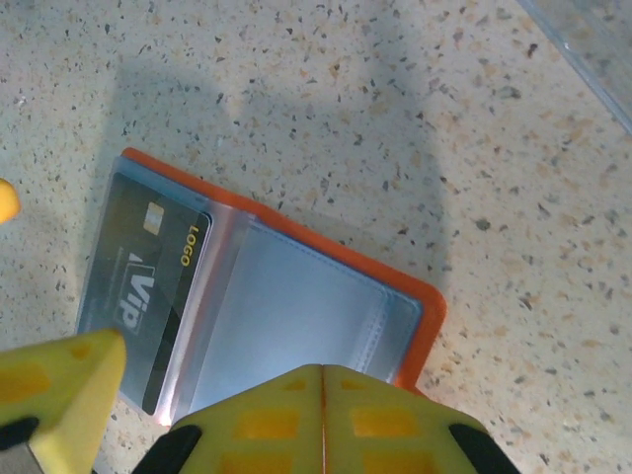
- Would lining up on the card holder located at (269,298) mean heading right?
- no
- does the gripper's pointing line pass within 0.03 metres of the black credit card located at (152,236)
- no
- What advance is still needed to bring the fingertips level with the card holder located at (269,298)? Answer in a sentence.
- The card holder located at (269,298) lies ahead of the gripper tips, along the gripper axis, by 1.6 inches.
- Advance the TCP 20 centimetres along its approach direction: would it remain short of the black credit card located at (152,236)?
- no
